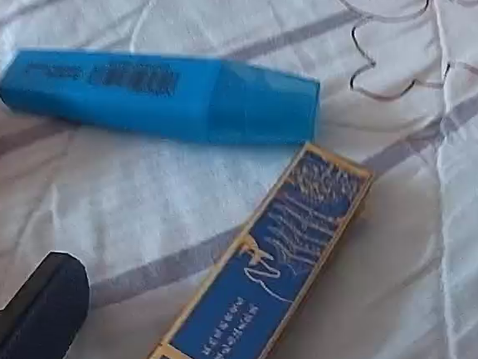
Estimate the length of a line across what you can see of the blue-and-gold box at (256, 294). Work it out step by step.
Physical span: about 2.0 cm
Endpoints: (215, 264), (290, 319)
Apparent span = sqrt((290 - 215)^2 + (319 - 264)^2) = 93 px
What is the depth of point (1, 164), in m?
0.135
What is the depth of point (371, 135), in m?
0.150
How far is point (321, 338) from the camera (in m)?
0.109
